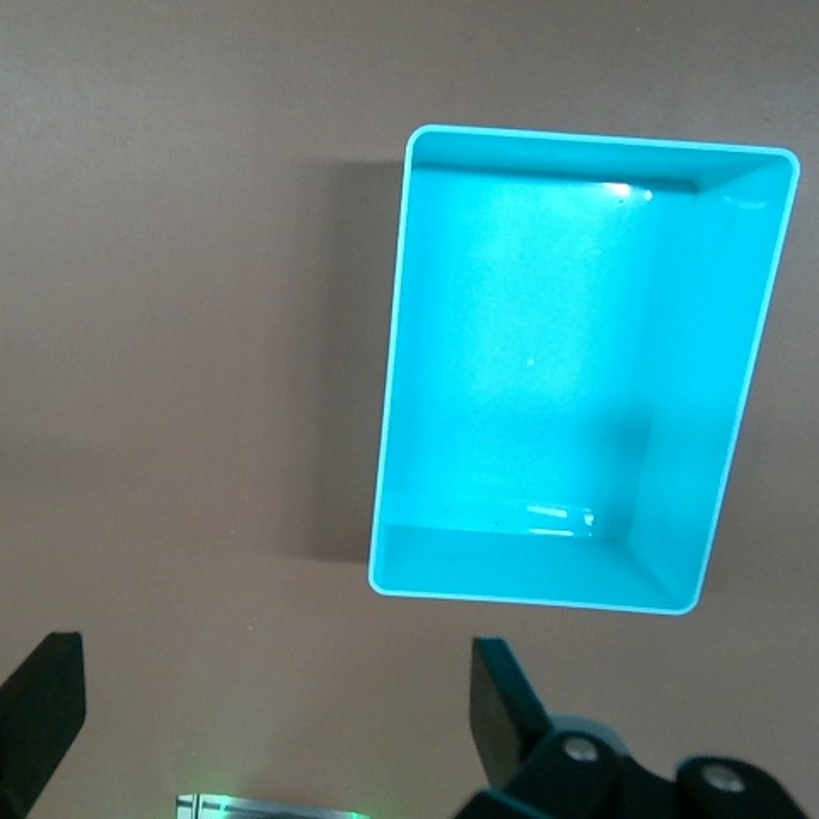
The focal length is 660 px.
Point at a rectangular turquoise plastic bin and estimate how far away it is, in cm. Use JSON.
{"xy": [586, 277], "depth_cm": 51.5}
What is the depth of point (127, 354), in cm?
54.4
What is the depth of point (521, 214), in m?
0.51
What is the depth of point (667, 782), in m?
0.10
